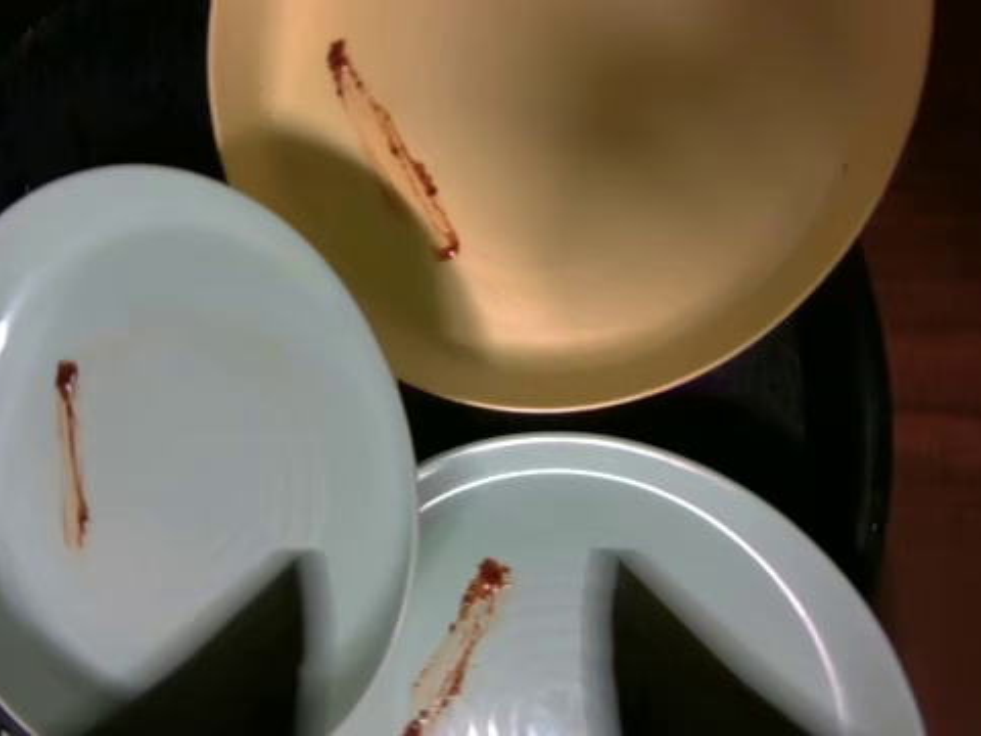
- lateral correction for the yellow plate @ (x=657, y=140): Right.
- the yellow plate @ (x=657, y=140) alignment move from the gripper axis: Right: 2.3 in, then up: 2.0 in.
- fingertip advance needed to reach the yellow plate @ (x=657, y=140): 5.1 in.
